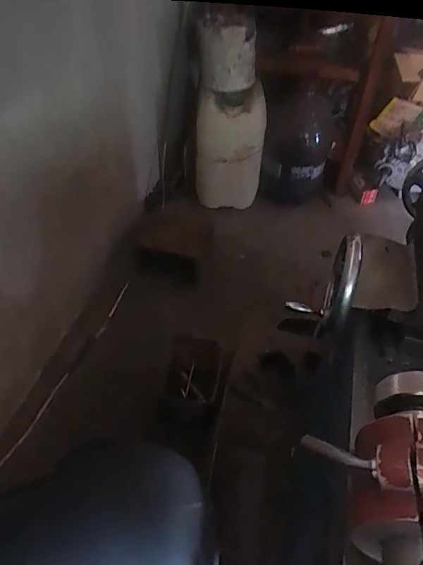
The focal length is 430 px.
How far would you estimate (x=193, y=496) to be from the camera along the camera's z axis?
1.026 ft

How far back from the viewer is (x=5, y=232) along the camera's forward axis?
1.039 metres

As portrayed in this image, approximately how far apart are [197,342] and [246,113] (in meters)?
0.869

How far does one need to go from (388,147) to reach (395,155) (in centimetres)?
4.0

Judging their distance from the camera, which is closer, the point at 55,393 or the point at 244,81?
the point at 55,393

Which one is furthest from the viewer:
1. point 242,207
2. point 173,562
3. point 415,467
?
point 242,207

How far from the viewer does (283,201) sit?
174.2 centimetres

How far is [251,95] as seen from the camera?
1552 millimetres

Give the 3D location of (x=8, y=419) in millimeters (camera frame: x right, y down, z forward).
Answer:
(-503, 339, 1068)

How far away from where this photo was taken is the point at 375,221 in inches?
75.23

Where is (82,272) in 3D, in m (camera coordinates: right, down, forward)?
(-0.401, -0.030, 1.341)

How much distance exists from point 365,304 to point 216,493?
0.538 meters

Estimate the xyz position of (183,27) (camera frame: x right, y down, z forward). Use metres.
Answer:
(-0.124, -1.136, 1.919)

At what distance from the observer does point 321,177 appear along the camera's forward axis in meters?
1.754

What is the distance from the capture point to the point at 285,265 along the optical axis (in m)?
2.021

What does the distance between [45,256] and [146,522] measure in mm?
1034

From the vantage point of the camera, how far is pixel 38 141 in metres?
0.770

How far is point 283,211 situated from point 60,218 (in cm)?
94.7

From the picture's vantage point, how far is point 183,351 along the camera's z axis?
112.3 cm

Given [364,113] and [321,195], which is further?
[321,195]

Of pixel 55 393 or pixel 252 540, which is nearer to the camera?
pixel 252 540

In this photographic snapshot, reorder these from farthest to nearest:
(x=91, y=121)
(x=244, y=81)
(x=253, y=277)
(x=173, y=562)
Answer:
1. (x=253, y=277)
2. (x=244, y=81)
3. (x=91, y=121)
4. (x=173, y=562)

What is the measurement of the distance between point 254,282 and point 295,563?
53.43 inches
